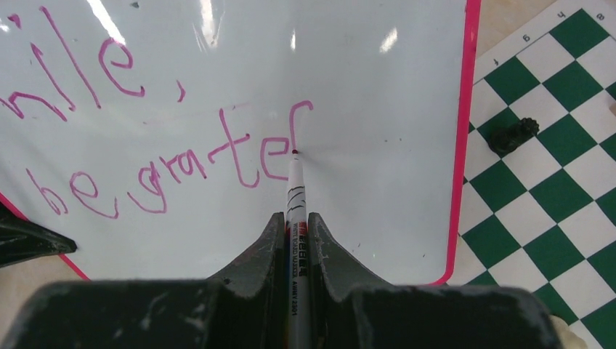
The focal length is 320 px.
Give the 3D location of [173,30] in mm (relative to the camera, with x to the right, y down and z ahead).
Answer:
(-70, -76, 162)

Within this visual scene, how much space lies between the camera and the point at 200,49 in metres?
0.166

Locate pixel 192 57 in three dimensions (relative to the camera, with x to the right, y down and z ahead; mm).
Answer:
(-63, -65, 169)

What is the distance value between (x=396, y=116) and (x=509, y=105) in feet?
0.632

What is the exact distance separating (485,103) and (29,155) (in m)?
0.389

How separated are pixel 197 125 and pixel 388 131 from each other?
0.385ft

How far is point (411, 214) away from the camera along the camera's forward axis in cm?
22.5

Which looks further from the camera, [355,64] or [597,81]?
[597,81]

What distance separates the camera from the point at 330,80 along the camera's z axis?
0.561 feet

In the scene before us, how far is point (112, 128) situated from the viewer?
0.665 ft

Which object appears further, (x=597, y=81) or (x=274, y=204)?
(x=597, y=81)

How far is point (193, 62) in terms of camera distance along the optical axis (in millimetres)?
172

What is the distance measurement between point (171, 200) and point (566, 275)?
342 millimetres

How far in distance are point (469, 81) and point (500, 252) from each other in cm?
19.5

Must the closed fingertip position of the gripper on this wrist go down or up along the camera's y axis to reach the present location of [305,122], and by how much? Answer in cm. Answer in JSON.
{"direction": "up", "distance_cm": 5.3}

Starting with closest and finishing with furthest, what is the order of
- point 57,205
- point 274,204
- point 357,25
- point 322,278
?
point 322,278 → point 357,25 → point 274,204 → point 57,205

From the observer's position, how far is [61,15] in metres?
0.162

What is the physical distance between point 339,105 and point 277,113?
0.121 ft

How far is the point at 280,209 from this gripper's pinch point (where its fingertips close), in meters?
0.085

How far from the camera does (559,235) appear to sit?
0.920 feet

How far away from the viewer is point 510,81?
305mm

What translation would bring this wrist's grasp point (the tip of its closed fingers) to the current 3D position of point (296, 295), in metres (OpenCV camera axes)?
(0.000, 0.018, -0.048)

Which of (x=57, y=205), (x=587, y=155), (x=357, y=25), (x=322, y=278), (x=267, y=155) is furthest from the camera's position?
(x=587, y=155)

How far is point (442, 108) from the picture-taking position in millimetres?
175

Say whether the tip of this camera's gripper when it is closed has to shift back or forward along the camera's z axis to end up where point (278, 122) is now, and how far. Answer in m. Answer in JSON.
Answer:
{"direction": "forward", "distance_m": 0.040}

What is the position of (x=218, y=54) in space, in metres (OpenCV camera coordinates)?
(-0.048, -0.066, 0.167)

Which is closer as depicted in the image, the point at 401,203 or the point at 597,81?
the point at 401,203
